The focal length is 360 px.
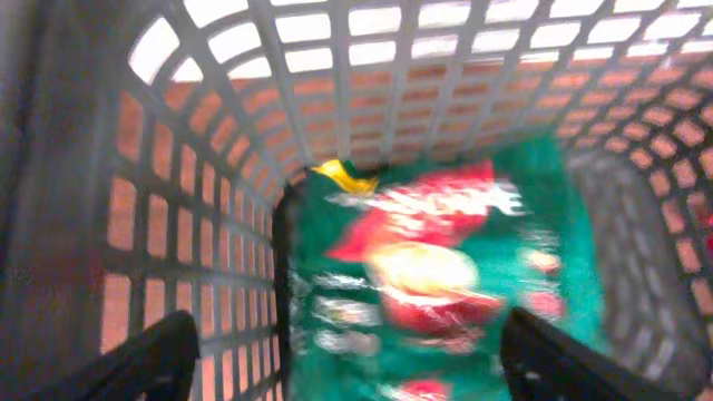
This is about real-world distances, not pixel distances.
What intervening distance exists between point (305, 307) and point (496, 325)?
0.156 metres

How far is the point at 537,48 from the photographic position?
22.3 cm

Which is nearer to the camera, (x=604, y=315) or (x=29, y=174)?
(x=29, y=174)

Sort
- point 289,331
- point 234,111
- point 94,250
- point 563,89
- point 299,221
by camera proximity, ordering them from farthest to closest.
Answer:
1. point 299,221
2. point 289,331
3. point 563,89
4. point 234,111
5. point 94,250

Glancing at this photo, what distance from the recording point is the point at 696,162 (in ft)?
0.968

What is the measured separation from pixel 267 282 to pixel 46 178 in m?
0.204

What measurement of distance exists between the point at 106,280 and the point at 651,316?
1.327 ft

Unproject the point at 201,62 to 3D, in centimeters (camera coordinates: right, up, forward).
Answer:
(-7.5, 6.6, 17.2)

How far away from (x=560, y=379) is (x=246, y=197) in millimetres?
232

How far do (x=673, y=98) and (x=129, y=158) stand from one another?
0.376 meters

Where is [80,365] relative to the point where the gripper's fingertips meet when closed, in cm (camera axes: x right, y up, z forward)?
(-7.7, -1.2, 0.5)

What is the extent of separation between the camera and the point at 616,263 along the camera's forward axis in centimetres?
32.8

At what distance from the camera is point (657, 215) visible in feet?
1.091

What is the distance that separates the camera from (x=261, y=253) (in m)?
0.284

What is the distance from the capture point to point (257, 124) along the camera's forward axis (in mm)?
239

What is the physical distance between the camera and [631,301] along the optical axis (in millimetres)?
320

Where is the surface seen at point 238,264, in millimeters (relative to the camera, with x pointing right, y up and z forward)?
(-79, -42, 240)

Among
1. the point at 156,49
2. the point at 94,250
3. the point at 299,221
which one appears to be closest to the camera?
the point at 94,250

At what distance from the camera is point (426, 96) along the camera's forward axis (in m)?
0.255

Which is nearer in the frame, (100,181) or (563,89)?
(100,181)

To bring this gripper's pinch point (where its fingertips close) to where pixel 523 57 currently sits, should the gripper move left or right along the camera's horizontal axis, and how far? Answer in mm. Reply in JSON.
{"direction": "right", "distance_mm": 107}

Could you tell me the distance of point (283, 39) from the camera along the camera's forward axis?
0.182m

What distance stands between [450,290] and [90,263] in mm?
252

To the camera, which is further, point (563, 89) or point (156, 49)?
point (563, 89)

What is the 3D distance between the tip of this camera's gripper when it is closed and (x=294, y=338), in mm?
226

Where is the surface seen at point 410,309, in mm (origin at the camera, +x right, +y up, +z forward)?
(43, -88, 297)

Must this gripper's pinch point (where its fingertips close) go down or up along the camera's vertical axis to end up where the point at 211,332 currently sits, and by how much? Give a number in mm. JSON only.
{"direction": "down", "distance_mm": 36}
